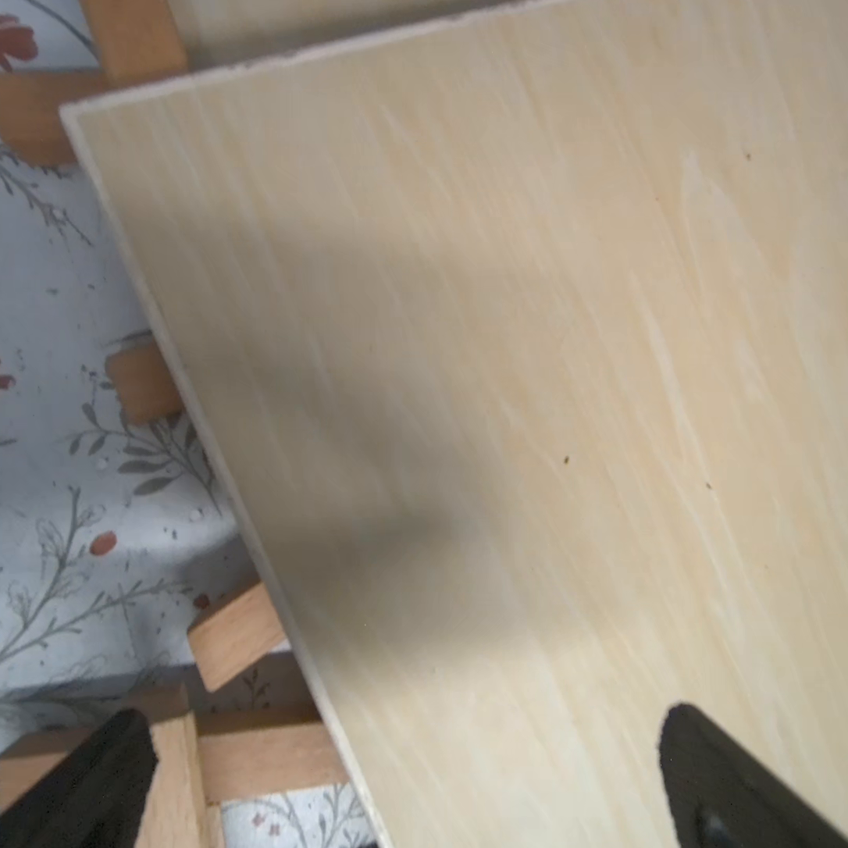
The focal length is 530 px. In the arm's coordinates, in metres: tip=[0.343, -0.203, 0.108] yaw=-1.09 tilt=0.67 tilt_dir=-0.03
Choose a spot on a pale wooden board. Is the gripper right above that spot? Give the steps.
Pale wooden board: pixel (472, 258)
Going straight down, the gripper lands at: (342, 662)
Gap right in the picture: about 0.036 m
Gap up in the picture: about 0.103 m
Picture right, in the arm's axes = (cos(yaw), sin(yaw)) = (cos(-1.09), sin(-1.09)) = (0.462, -0.887)
Picture up, in the arm's axes = (-sin(yaw), cos(yaw)) = (0.887, 0.462)
Move = gap right * picture right + gap up * picture up = 0.036 * (0.462, -0.887) + 0.103 * (0.887, 0.462) = (0.108, 0.016) m
New position = tip + move = (0.343, -0.203) + (0.108, 0.016) = (0.451, -0.187) m
Distance to move = sqrt(0.108^2 + 0.016^2) = 0.109 m
Lined up (within 0.02 m)? 0.109 >= 0.02, so no
